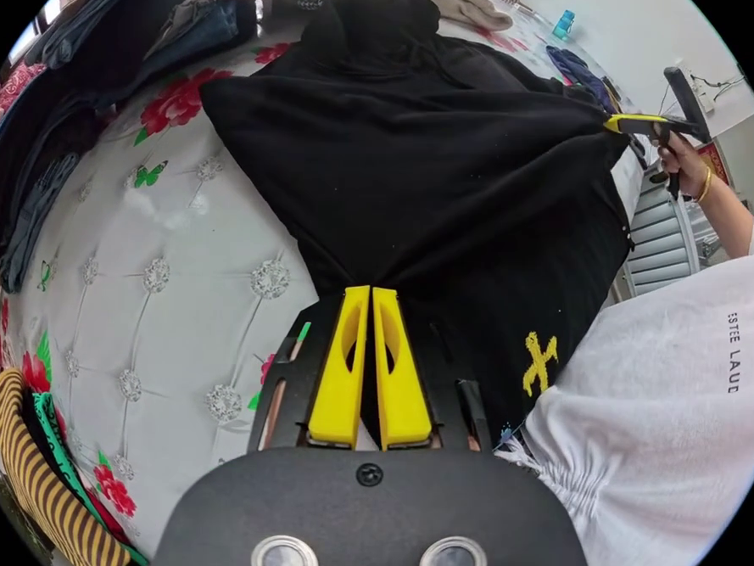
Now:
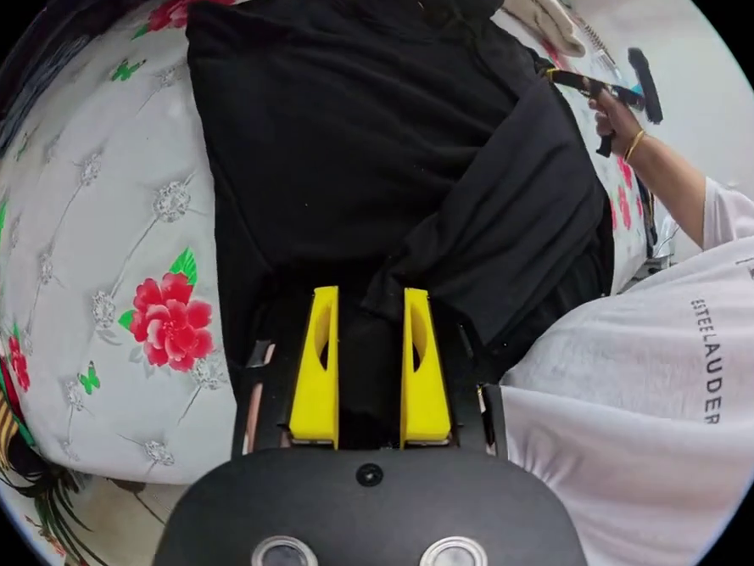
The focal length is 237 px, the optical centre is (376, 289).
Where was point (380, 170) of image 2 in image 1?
[442, 195]
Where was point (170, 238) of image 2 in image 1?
[283, 310]
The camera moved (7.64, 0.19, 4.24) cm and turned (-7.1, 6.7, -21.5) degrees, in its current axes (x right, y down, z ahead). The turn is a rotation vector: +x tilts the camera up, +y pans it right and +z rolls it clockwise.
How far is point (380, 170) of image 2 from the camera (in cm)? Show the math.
Match in image 1: (442, 195)
Lens distortion: too large to triangulate
Depth by eye ~ 18.6 cm
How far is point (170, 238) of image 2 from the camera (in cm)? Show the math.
Match in image 1: (283, 310)
Lens distortion: too large to triangulate
Depth by eye ~ 16.5 cm
